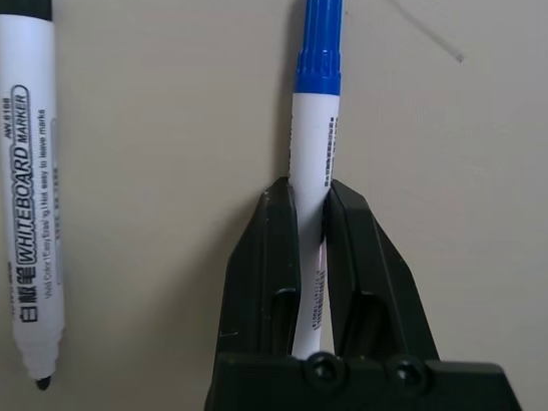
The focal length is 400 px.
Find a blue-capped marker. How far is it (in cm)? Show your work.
Pixel: (319, 41)
Endpoints: (291, 165), (332, 168)
Size in the image = √((332 − 291)² + (168 − 165)²) = 41 px
Actual size ≈ 1.2 cm
Distance from the camera = focal length × actual size ÷ size in the image = 400 × 1.2 ÷ 41 = 11.7 cm
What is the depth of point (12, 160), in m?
0.109
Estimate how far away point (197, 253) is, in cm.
13.0
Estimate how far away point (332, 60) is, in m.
0.115
